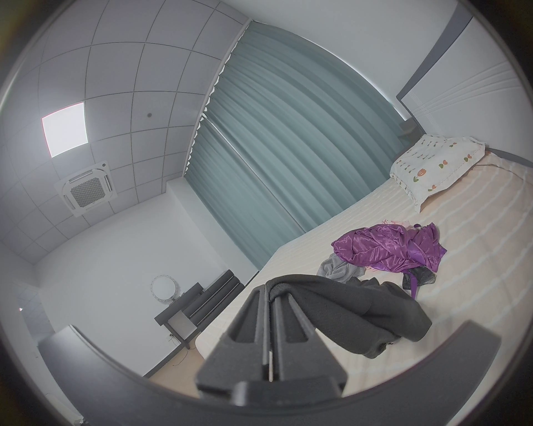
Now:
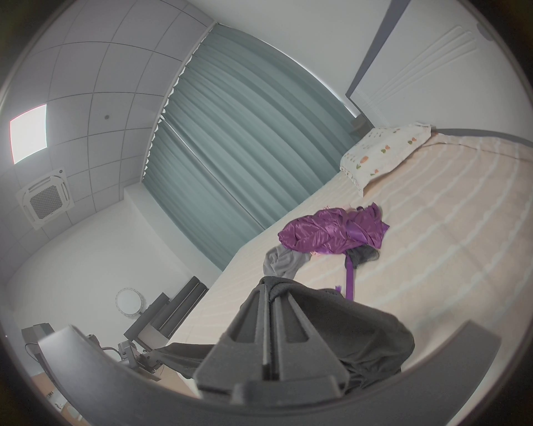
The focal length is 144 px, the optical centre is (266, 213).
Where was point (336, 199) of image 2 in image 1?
[389, 211]
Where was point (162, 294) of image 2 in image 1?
[197, 284]
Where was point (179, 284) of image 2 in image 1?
[214, 276]
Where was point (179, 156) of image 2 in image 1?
[222, 154]
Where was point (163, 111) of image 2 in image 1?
[205, 110]
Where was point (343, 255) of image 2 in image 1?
[401, 274]
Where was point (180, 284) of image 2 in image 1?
[215, 276]
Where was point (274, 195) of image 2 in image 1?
[318, 197]
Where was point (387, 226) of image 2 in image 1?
[444, 250]
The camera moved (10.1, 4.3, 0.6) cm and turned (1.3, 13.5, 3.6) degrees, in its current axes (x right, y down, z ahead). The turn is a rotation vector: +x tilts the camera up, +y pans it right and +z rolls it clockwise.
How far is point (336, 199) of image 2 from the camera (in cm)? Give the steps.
Same point in image 1: (389, 211)
Lens distortion: too large to triangulate
Depth ≈ 75.2 cm
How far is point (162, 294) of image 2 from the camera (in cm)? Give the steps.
Same point in image 1: (197, 284)
Lens distortion: too large to triangulate
Depth ≈ 189.1 cm
